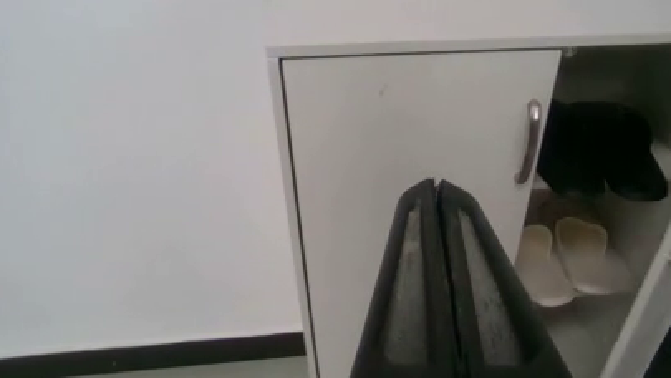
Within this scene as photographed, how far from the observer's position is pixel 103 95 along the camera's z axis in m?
0.816

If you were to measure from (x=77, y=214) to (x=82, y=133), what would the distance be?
0.154 m

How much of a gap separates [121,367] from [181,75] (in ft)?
2.154

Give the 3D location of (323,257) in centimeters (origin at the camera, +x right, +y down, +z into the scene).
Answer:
(-1.2, 8.2, 64.4)

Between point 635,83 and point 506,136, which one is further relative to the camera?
point 635,83

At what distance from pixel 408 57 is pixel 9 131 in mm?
633

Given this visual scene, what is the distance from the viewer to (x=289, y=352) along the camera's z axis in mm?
1144

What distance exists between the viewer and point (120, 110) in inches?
32.70

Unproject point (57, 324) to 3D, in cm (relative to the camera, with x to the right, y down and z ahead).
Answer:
(-52.4, 25.7, 106.4)

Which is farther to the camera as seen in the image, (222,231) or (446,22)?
(222,231)

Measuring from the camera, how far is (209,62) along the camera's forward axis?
0.796 m

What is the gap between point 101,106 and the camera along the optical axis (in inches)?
32.50

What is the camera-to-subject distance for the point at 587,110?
2.387ft

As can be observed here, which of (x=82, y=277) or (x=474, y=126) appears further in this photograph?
(x=82, y=277)

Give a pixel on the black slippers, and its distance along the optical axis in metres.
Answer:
(605, 150), 0.692 metres

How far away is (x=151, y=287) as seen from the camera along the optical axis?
1.032 metres

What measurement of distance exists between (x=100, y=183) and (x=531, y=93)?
67.7cm

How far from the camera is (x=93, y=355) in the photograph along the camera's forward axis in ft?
3.641
